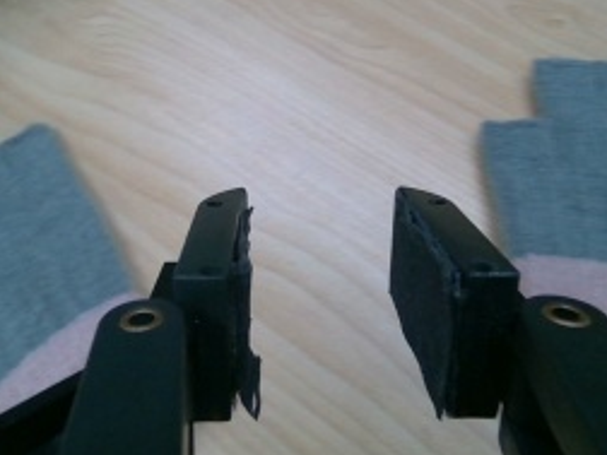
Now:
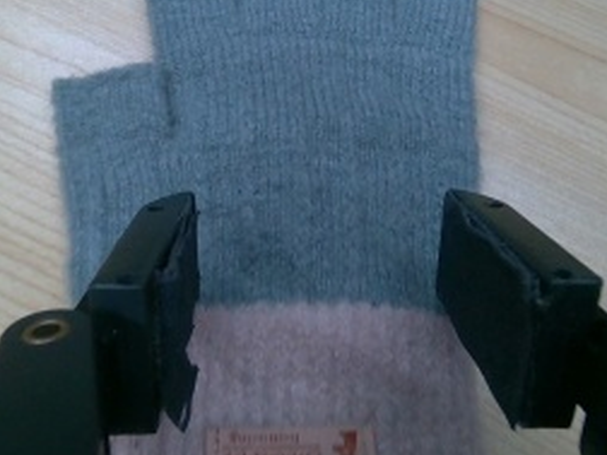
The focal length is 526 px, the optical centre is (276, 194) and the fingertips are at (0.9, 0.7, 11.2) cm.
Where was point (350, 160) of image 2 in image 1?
out of view
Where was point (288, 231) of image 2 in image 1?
out of view
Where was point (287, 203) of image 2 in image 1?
out of view
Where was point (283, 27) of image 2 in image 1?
out of view
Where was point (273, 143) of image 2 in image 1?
out of view
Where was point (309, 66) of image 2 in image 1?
out of view
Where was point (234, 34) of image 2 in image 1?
[598, 110]
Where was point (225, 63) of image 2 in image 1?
[593, 127]
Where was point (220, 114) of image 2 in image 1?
[593, 155]
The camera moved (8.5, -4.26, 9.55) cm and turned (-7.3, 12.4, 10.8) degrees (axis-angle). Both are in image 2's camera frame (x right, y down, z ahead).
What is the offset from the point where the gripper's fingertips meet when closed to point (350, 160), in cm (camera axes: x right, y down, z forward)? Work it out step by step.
In image 1: out of view, so can't triangulate
Depth ≈ 13.1 cm
Right of the camera = (x - centre x) * depth / focal length = (350 - 276) * 13.1 / 526 = 1.8 cm
Down from the camera = (y - centre y) * depth / focal length = (160 - 194) * 13.1 / 526 = -0.8 cm
Offset = (right, down, depth) - fingertips = (1.8, -0.8, 13.1) - (0.9, 0.7, 11.2) = (0.9, -1.5, 1.9) cm
Between the fingers? no
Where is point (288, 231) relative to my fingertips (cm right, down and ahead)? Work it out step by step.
In image 1: out of view, so can't triangulate
Depth ≈ 12.2 cm
Right of the camera = (x - centre x) * depth / focal length = (288 - 276) * 12.2 / 526 = 0.3 cm
Down from the camera = (y - centre y) * depth / focal length = (231 - 194) * 12.2 / 526 = 0.9 cm
Offset = (right, down, depth) - fingertips = (0.3, 0.9, 12.2) - (0.9, 0.7, 11.2) = (-0.6, 0.2, 1.0) cm
Between the fingers? maybe
